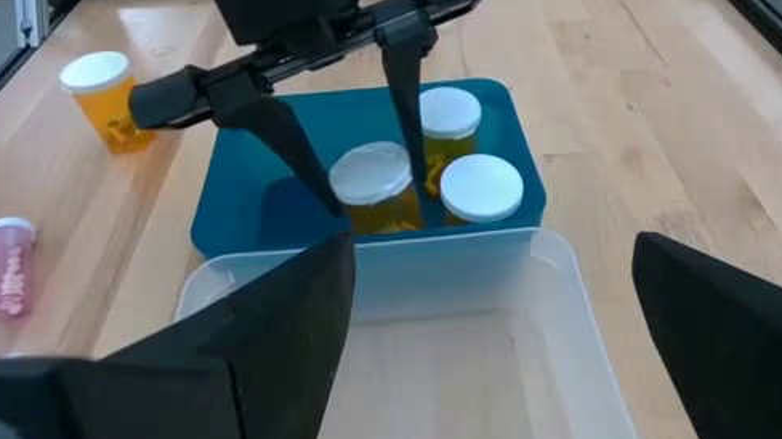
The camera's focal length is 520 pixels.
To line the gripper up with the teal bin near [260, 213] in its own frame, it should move 5.3 inches to the left and 4.0 inches down.
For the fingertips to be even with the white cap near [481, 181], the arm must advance 6.4 inches.
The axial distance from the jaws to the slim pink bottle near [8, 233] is 7.3 inches.
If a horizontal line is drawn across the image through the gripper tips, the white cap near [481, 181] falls above it.
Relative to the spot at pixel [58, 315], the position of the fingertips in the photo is higher.
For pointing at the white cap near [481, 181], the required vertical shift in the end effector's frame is down.
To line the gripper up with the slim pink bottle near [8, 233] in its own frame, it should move 11.0 inches to the left and 3.8 inches down.
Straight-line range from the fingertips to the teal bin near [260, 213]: 11.0 inches.
